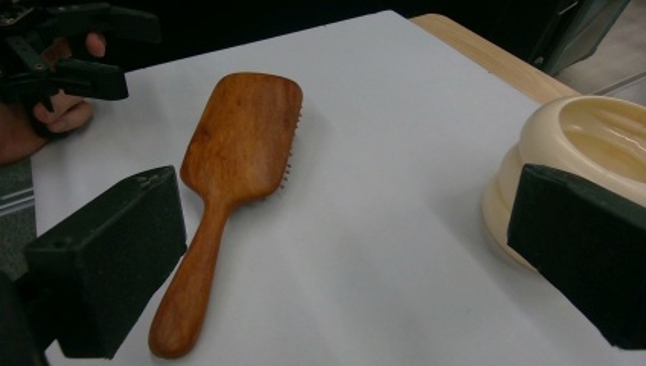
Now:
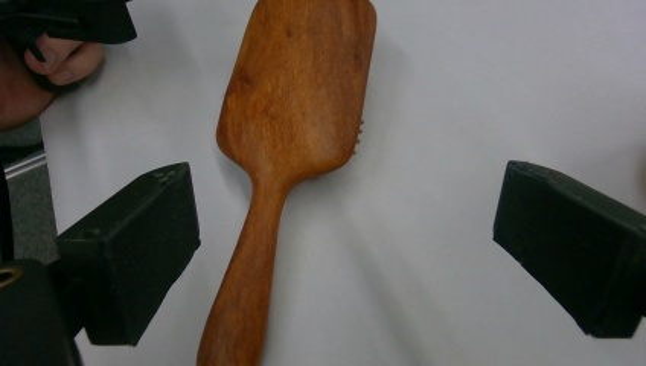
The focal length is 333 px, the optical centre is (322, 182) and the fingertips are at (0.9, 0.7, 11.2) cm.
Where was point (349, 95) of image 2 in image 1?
[279, 145]
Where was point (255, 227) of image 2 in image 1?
[203, 234]
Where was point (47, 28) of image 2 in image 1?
[67, 88]
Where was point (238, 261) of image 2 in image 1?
[189, 257]
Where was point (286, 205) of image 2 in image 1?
[229, 221]
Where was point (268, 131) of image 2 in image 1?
[219, 168]
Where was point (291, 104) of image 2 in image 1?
[237, 150]
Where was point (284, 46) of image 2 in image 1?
[234, 111]
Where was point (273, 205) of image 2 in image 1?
[218, 219]
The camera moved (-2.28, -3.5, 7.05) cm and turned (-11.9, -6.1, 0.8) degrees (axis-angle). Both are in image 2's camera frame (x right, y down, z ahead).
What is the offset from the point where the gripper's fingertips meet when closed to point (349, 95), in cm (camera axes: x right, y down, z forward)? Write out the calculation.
In image 1: (279, 145)
Lens distortion: small
Corrected for the turn = (279, 145) rotated by (11.9, 6.1, -0.8) degrees = (313, 73)
Disparity in x = 313 − 349 = -36 px
Pixels from centre = 313 − 322 = -9 px
Depth = (focal length × move right − pixels from centre × move ahead) / disparity = (333 × (-2.28) − (-9) × 7.05) / (-36) = (-759.24 − (-63.45)) / (-36) = -695.79 / (-36) = 19.3 cm
Right of the camera = (x − centre x) × depth / focal length = (349 − 322) × 19.3 / 333 = 1.6 cm
Down from the camera = (y − centre y) × depth / focal length = (95 − 182) × 19.3 / 333 = -5.0 cm
From the fingertips = (right, down, depth) − fingertips = (1.6, -5.0, 19.3) − (0.9, 0.7, 11.2) = (0.7, -5.7, 8.1) cm
Between the fingers? no
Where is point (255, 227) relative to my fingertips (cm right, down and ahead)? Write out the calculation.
In image 1: (203, 234)
Lens distortion: small
Corrected for the turn = (203, 234) rotated by (11.9, 6.1, -0.8) degrees = (243, 165)
Disparity in y = 165 − 227 = -62 px
Pixels from centre = 165 − 182 = -17 px
Depth = (focal length × move down − pixels from centre × move ahead) / disparity = (333 × (-3.5) − (-17) × 7.05) / (-62) = (-1165.5 − (-119.85)) / (-62) = -1045.65 / (-62) = 16.9 cm
Right of the camera = (x − centre x) × depth / focal length = (255 − 322) × 16.9 / 333 = -3.4 cm
Down from the camera = (y − centre y) × depth / focal length = (227 − 182) × 16.9 / 333 = 2.3 cm
From the fingertips = (right, down, depth) − fingertips = (-3.4, 2.3, 16.9) − (0.9, 0.7, 11.2) = (-4.3, 1.6, 5.7) cm
Between the fingers? no
